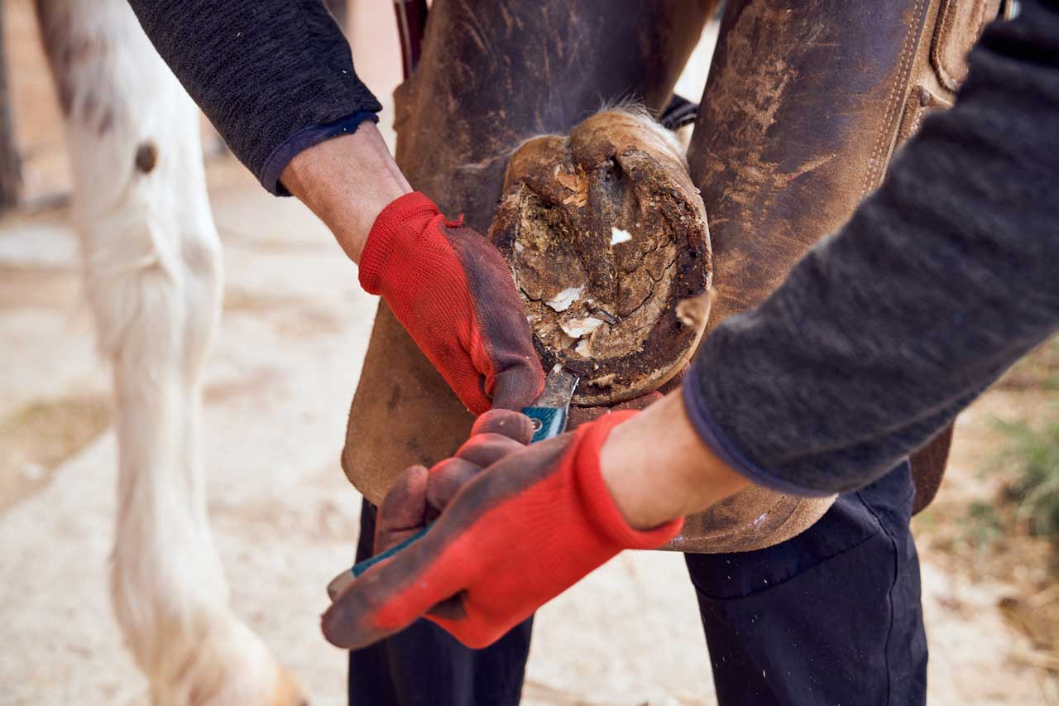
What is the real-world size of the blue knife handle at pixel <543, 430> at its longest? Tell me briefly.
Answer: close to 5.5 inches
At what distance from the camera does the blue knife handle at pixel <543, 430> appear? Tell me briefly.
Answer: The depth is 27.8 inches.
